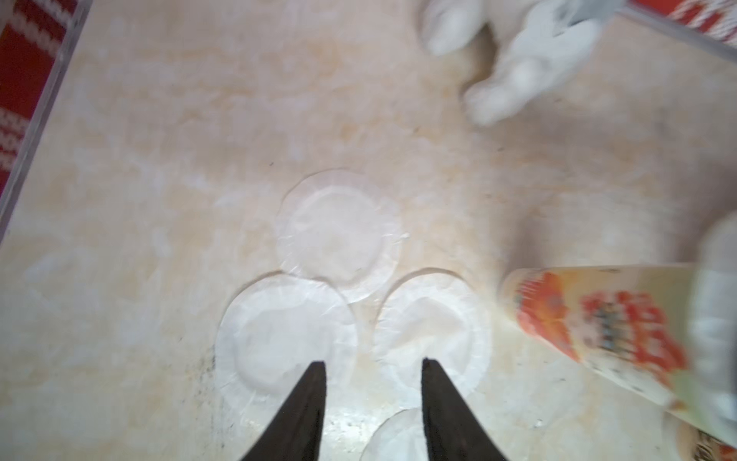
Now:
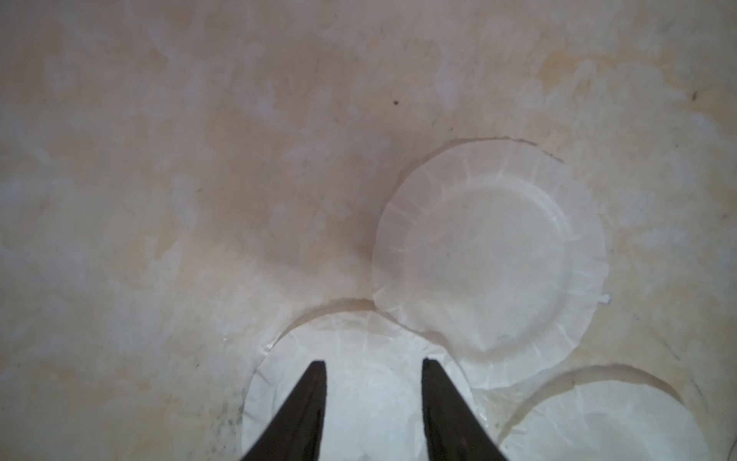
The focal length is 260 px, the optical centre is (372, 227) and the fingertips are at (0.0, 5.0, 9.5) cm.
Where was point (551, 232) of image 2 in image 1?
[368, 208]
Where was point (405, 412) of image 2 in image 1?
[314, 329]
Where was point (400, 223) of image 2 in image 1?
[286, 222]
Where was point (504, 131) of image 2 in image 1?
[329, 165]
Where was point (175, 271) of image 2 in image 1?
[159, 284]
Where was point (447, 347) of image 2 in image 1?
[327, 282]
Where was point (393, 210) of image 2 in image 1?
[281, 218]
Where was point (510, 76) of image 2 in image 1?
[326, 139]
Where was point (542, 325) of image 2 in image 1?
[376, 257]
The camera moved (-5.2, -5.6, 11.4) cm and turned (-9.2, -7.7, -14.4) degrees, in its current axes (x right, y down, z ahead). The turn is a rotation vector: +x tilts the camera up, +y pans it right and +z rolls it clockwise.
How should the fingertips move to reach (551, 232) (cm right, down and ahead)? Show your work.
Match in image 1: (368, 208)
Lens distortion: small
Corrected for the turn = (368, 208) rotated by (9.2, 7.7, 14.4) degrees = (414, 169)
Disparity in x = 414 − 551 = -137 px
Pixels from centre = 414 − 372 = 42 px
Depth = (focal length × move right − pixels from centre × move ahead) / disparity = (260 × (-5.2) − 42 × 11.4) / (-137) = (-1352 − 478.8) / (-137) = -1830.8 / (-137) = 13.4 cm
Right of the camera = (x − centre x) × depth / focal length = (551 − 372) × 13.4 / 260 = 9.2 cm
Down from the camera = (y − centre y) × depth / focal length = (232 − 227) × 13.4 / 260 = 0.3 cm
Offset = (right, down, depth) − fingertips = (9.2, 0.3, 13.4) − (0.0, 5.0, 9.5) = (9.2, -4.7, 3.9) cm
If I closed now, would that point be between the fingertips? no
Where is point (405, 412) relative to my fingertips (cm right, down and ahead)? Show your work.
Match in image 1: (314, 329)
Lens distortion: small
Corrected for the turn = (314, 329) rotated by (9.2, 7.7, 14.4) degrees = (334, 270)
Disparity in y = 270 − 412 = -142 px
Pixels from centre = 270 − 227 = 43 px
Depth = (focal length × move down − pixels from centre × move ahead) / disparity = (260 × (-5.6) − 43 × 11.4) / (-142) = (-1456 − 490.2) / (-142) = -1946.2 / (-142) = 13.7 cm
Right of the camera ≈ 1.8 cm
Down from the camera ≈ 9.1 cm
Offset = (right, down, depth) − fingertips = (1.8, 9.1, 13.7) − (0.0, 5.0, 9.5) = (1.8, 4.1, 4.2) cm
If I closed now, would that point be between the fingertips? no
